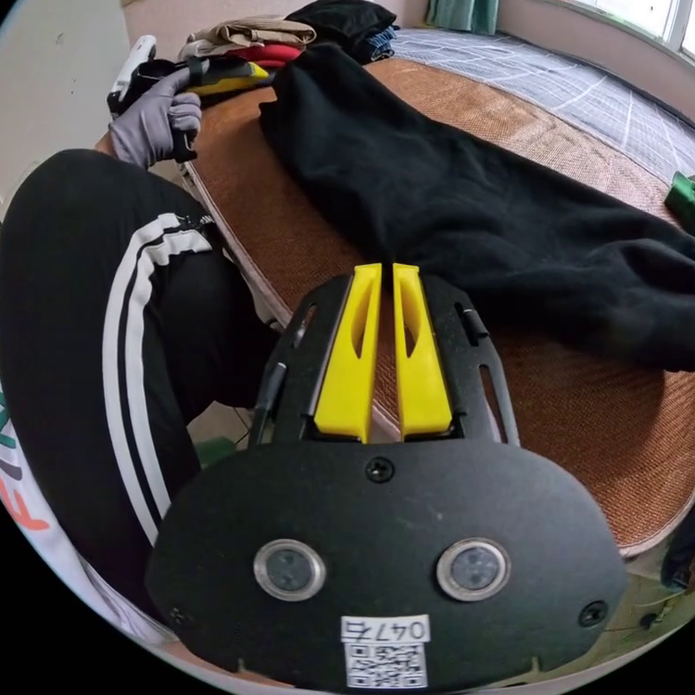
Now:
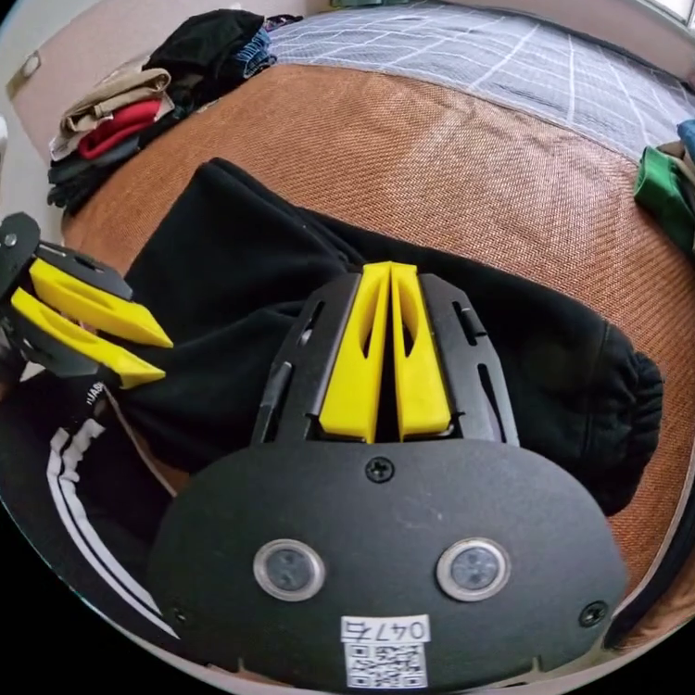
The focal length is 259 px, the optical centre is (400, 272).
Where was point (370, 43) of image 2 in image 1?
[470, 61]
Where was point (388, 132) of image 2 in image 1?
[498, 120]
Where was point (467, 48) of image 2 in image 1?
[547, 83]
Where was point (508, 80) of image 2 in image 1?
[578, 112]
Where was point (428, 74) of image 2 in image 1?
[521, 94]
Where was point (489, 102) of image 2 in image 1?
[565, 122]
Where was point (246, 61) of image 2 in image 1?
[376, 47]
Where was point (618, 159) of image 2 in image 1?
[655, 179]
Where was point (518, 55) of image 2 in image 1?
[586, 97]
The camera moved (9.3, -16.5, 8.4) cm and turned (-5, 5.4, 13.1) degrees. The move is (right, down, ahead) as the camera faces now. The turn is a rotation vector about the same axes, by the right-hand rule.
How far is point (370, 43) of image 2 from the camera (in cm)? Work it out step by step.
Same point in image 1: (470, 61)
Lens distortion: too large to triangulate
Depth by eye ≈ 58.8 cm
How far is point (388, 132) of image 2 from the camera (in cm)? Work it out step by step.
Same point in image 1: (498, 120)
Lens distortion: too large to triangulate
Depth by eye ≈ 34.0 cm
